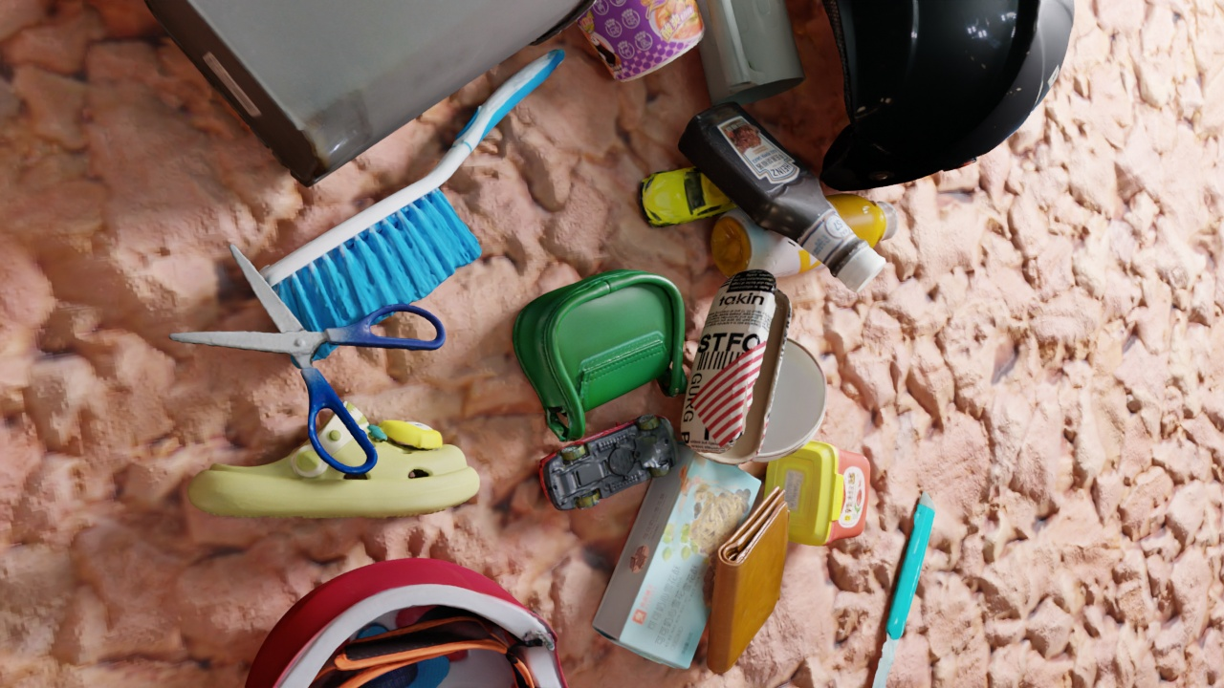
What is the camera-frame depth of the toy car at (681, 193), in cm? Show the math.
Edge pixels: (643, 214), (730, 199)
True size parallel to the image plane ≈ 7.7 cm
Apparent size = √((730 − 643)² + (214 − 199)²) = 88 px
Focal length ≈ 880 px
Depth = focal length × true size ÷ apparent size = 880 × 7.7 ÷ 88 = 77.0 cm
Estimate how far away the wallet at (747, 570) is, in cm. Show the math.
Edge pixels: (778, 488), (714, 673)
True size parallel to the image plane ≈ 16.5 cm
Apparent size = √((778 − 714)² + (673 − 488)²) = 196 px
Depth = focal length × true size ÷ apparent size = 880 × 16.5 ÷ 196 = 74.1 cm
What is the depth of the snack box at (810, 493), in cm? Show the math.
Edge pixels: (763, 488), (869, 488)
True size parallel to the image plane ≈ 9.6 cm
Apparent size = 869 − 763 = 106 px
Depth = focal length × true size ÷ apparent size = 880 × 9.6 ÷ 106 = 79.7 cm
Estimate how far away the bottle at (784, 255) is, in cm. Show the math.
Edge pixels: (710, 250), (897, 223)
True size parallel to the image plane ≈ 17.3 cm
Apparent size = √((897 − 710)² + (250 − 223)²) = 189 px
Depth = focal length × true size ÷ apparent size = 880 × 17.3 ÷ 189 = 80.6 cm
